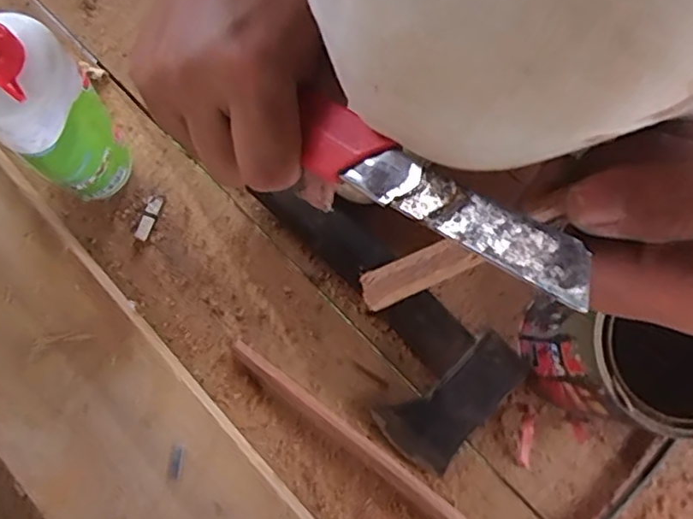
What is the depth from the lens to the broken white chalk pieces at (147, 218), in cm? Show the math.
Edge pixels: (159, 195), (139, 240)
Actual size across the view ~ 4.0 cm
Size in pixels = sqrt((159 - 139)**2 + (240 - 195)**2) = 49 px
Focal length ~ 610 px
Depth = focal length * actual size / size in pixels = 610 * 4.0 / 49 = 49.8 cm
